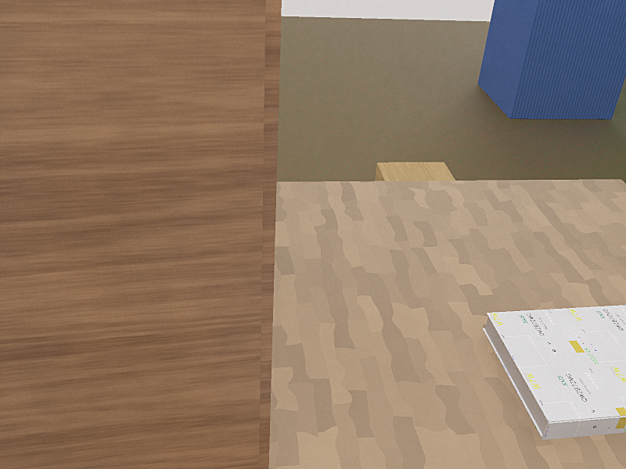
In this picture, how far from the camera is the spot at [620, 381]?
A: 37.6 inches B: 24.0 inches C: 15.3 inches
=> B: 24.0 inches
Which sits further from the lens, the spot at [206, 282] or the spot at [231, 102]?
A: the spot at [231, 102] B: the spot at [206, 282]
=> B: the spot at [206, 282]
Guess how far the spot at [150, 310] is from the lens.
A: 3.9 inches B: 15.1 inches C: 7.7 inches
=> B: 15.1 inches
Next: the spot at [55, 136] or the spot at [8, 439], which is closer to the camera?
A: the spot at [8, 439] B: the spot at [55, 136]
=> B: the spot at [55, 136]
need distance the spot at [231, 102] to the spot at [116, 424]
A: 5.0 inches B: 9.3 inches
=> B: 9.3 inches
